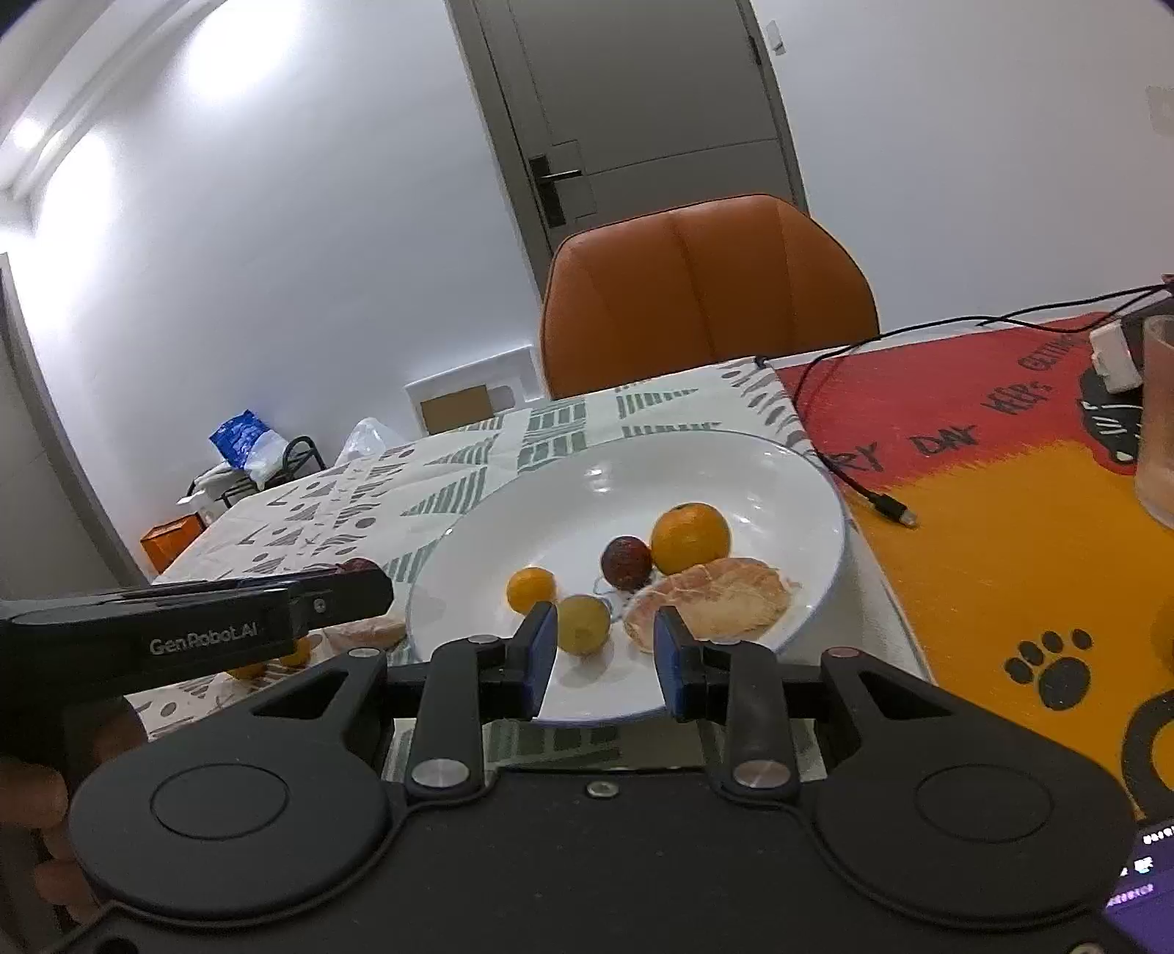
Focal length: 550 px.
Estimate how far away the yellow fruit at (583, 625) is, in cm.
24.1
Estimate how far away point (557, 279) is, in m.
0.717
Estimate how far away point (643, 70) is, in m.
1.292
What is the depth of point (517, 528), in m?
0.313
